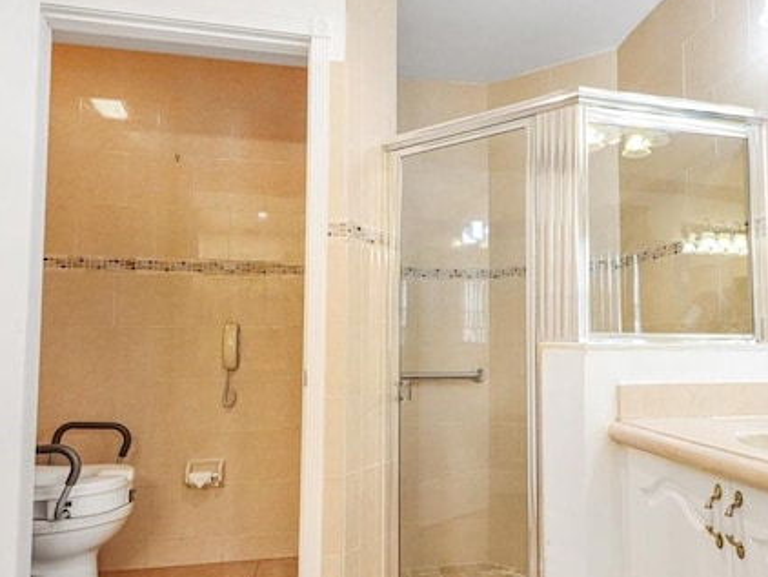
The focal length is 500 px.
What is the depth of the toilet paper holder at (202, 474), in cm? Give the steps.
Opposite edges: (184, 474), (225, 474)
Actual size ≈ 19.9 cm
Size in pixels = 225 - 184 = 41 px
Depth = focal length · actual size / size in pixels = 500 · 19.9 / 41 = 242.7 cm
